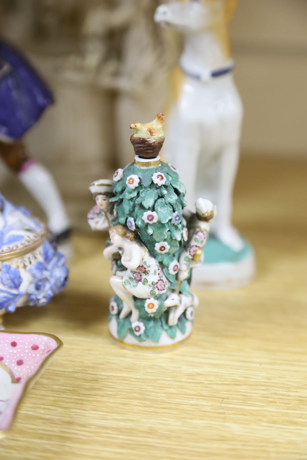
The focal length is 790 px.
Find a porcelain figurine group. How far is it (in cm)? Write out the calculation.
Position in the image: (150, 244)
Endpoints: (144, 124), (155, 349)
Size in pixels = sqrt((155 - 144)^2 + (349 - 124)^2) = 225 px
Real size: about 7.7 cm
Distance = focal length * real size / size in pixels = 790 * 7.7 / 225 = 27.0 cm
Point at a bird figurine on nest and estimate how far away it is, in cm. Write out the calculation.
Position in the image: (149, 128)
Endpoints: (133, 135), (163, 124)
Size in pixels = sqrt((163 - 133)^2 + (135 - 124)^2) = 32 px
Real size: about 1.1 cm
Distance = focal length * real size / size in pixels = 790 * 1.1 / 32 = 27.2 cm
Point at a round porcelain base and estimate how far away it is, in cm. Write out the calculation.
Position in the image: (149, 343)
Endpoints: (112, 338), (187, 341)
Size in pixels = sqrt((187 - 112)^2 + (341 - 338)^2) = 75 px
Real size: about 2.7 cm
Distance = focal length * real size / size in pixels = 790 * 2.7 / 75 = 28.4 cm
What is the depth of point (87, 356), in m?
0.280
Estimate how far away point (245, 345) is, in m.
0.289
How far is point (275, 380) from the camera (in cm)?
27.0
